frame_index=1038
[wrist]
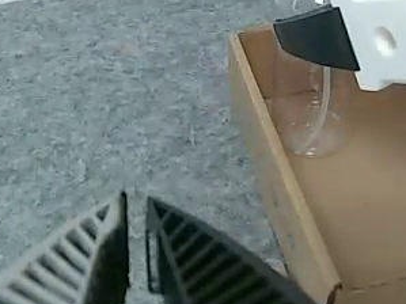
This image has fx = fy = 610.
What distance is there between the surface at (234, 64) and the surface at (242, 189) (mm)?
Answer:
78
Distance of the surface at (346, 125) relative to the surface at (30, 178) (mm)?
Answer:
211
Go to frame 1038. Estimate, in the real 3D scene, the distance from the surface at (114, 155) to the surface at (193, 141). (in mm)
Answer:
54
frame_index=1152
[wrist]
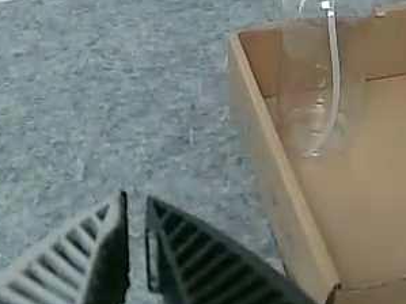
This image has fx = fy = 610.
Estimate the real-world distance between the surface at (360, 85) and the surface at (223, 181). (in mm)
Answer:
103
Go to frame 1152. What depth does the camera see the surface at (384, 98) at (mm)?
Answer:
421
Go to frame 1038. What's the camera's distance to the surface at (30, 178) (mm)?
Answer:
401
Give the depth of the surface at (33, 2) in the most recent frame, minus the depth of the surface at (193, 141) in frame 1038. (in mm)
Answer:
126
